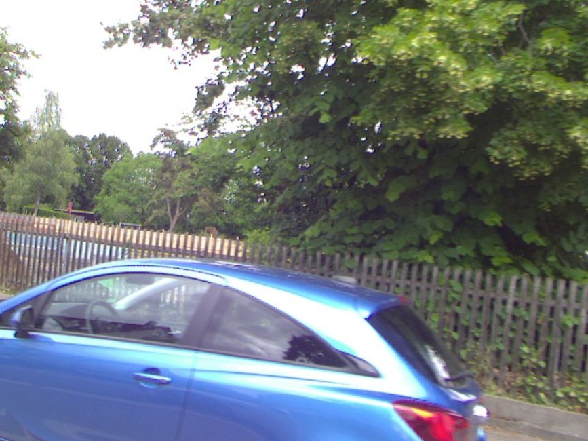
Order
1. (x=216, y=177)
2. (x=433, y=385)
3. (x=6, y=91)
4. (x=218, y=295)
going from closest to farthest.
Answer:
(x=433, y=385)
(x=218, y=295)
(x=216, y=177)
(x=6, y=91)

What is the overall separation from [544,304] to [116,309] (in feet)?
13.9

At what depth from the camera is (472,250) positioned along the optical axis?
7.59 m

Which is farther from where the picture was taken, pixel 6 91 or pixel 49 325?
pixel 6 91

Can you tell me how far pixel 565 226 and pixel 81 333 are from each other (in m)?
5.76

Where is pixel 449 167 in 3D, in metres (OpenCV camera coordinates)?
(1.62, -0.53, 7.70)

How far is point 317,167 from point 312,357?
481cm

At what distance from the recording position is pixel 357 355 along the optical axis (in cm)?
328

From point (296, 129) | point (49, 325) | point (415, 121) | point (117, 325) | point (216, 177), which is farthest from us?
point (216, 177)

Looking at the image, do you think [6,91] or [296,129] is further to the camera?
[6,91]

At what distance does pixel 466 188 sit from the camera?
7.69 m

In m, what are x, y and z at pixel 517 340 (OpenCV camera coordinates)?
(2.16, 1.16, 7.10)

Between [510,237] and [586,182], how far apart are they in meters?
1.44

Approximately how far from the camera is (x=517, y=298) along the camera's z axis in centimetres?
714

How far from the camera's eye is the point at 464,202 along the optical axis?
781cm

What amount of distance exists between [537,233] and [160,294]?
4.31 metres

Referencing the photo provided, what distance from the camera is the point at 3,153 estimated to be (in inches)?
2215

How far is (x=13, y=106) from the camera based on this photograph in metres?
52.3

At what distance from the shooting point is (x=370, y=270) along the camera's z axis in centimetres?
778

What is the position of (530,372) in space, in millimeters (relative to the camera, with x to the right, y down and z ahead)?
(2245, 1442, 7012)

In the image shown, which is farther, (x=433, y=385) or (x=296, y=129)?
(x=296, y=129)

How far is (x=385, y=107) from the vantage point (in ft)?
20.8

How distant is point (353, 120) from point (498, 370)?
2.85 meters
